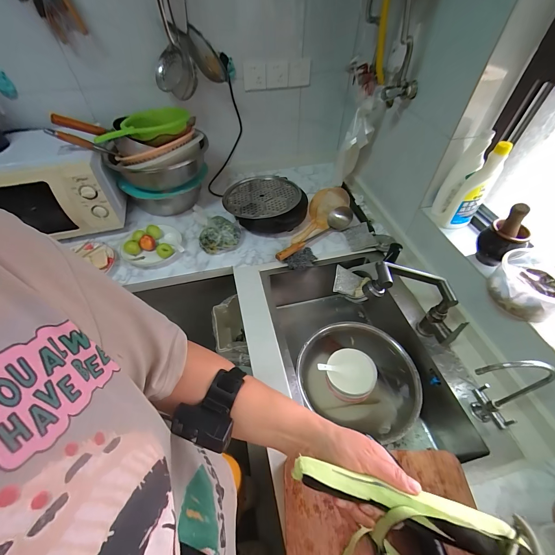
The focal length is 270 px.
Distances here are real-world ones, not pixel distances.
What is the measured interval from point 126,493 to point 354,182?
119.4 centimetres

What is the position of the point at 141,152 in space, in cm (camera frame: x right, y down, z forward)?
(-41.5, -38.3, 83.0)

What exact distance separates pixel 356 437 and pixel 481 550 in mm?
149

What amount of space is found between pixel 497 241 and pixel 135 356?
0.78 m

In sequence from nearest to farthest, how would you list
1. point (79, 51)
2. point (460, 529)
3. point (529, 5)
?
point (460, 529) < point (529, 5) < point (79, 51)

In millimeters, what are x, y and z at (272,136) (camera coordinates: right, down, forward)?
(-26, -681, 1310)

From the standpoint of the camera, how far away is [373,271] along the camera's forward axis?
900mm

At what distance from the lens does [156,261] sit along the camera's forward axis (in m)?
0.94

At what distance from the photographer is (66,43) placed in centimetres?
84.9

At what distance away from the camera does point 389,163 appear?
3.333 ft

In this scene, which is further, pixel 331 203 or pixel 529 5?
pixel 331 203

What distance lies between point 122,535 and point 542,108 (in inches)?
39.23

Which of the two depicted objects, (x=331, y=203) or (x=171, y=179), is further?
(x=331, y=203)

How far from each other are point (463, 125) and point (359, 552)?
3.058 ft

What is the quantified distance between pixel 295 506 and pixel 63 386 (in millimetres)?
509

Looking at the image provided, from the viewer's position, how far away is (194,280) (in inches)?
36.47

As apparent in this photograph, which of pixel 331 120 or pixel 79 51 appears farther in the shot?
pixel 331 120

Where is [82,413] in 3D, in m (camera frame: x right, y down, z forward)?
(-0.132, 0.092, 0.183)

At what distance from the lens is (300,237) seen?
3.111ft

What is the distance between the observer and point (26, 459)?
0.15 metres

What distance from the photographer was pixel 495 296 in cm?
59.9

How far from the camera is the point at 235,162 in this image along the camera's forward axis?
4.217ft

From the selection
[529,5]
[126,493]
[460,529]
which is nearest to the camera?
[126,493]
